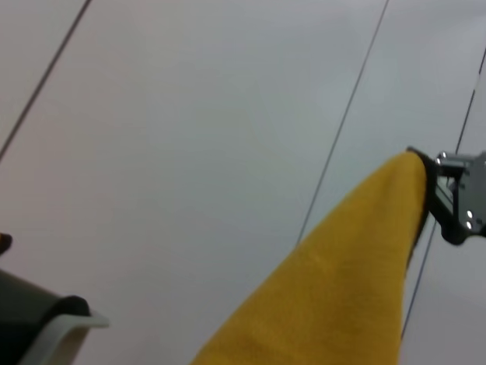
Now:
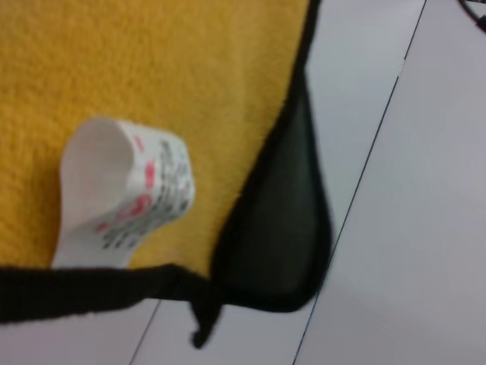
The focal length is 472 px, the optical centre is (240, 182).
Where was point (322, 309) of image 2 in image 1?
[422, 306]
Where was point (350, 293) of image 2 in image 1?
[447, 291]
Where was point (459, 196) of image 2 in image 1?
out of view
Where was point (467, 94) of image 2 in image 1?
out of view
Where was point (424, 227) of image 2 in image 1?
out of view
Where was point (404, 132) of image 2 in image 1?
[485, 141]
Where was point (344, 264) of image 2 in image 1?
[439, 266]
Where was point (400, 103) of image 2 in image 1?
[478, 115]
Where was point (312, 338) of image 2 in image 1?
[416, 332]
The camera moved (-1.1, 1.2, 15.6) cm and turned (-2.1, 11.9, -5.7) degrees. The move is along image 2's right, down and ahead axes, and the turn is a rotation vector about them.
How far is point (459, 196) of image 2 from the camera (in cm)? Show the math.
Match in image 1: out of view, so can't triangulate
Estimated depth ≈ 82.0 cm
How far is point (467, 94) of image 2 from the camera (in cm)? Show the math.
Match in image 1: out of view, so can't triangulate
Estimated depth ≈ 88.2 cm
